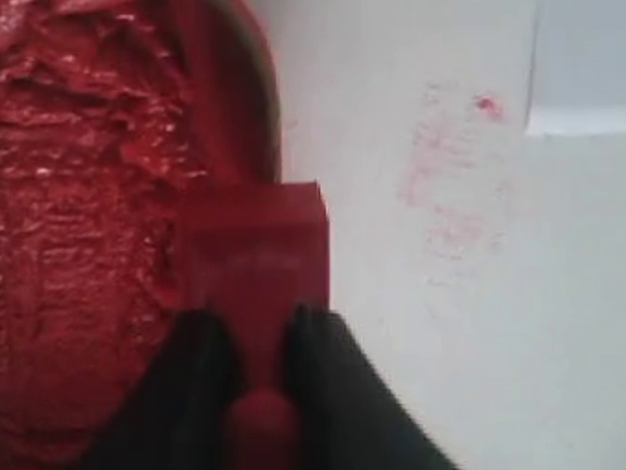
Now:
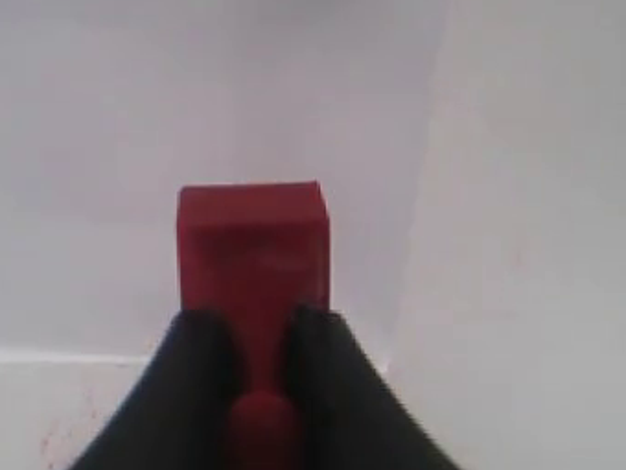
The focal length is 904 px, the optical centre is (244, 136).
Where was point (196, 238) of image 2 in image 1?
moved
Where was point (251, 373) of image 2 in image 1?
moved
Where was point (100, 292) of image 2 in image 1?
out of view
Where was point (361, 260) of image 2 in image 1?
out of view
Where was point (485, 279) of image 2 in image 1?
out of view
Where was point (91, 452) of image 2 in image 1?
on the gripper
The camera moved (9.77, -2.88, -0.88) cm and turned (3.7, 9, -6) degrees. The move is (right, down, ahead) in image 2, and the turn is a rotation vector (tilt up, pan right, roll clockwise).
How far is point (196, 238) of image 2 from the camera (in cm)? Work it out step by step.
In image 1: it moved, so can't triangulate
Depth by eye ≈ 11.4 cm
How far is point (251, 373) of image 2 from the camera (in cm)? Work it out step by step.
In image 1: it moved, so can't triangulate
Depth by eye ≈ 11.1 cm
